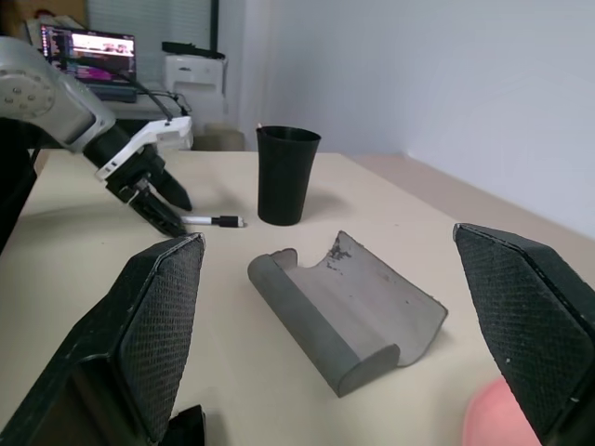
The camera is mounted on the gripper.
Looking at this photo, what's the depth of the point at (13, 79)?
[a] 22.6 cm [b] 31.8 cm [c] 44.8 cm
b
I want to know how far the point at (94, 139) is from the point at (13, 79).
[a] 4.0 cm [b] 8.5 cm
b
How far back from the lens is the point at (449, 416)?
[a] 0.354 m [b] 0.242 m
b
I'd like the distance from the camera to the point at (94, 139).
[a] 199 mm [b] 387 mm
b
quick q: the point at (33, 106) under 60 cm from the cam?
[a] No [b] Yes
b
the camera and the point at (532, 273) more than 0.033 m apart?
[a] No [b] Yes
b
